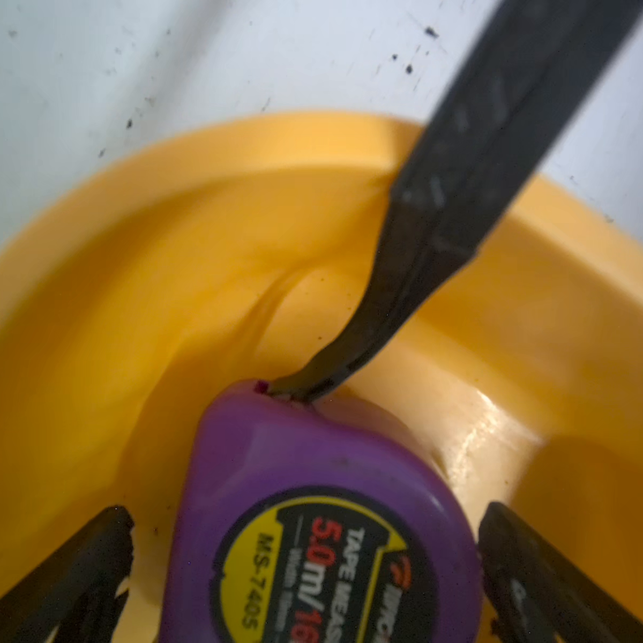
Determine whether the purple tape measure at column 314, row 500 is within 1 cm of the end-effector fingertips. no
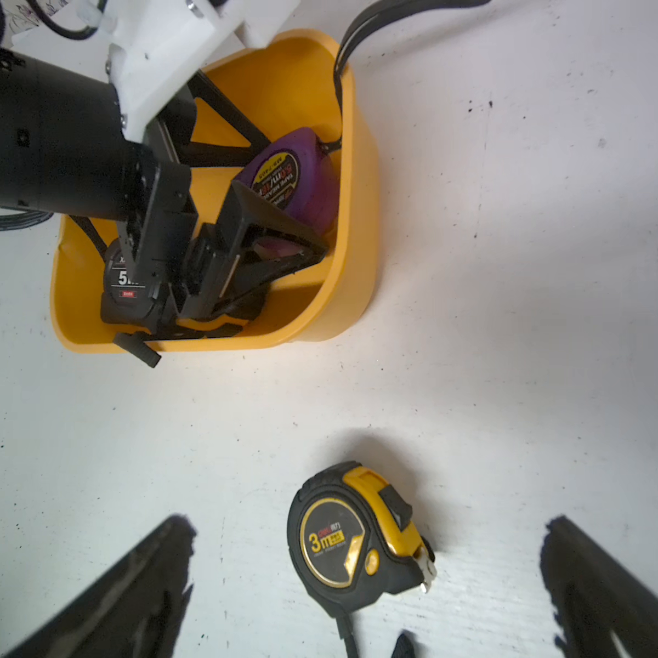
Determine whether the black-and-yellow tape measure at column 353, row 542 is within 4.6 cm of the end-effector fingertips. no
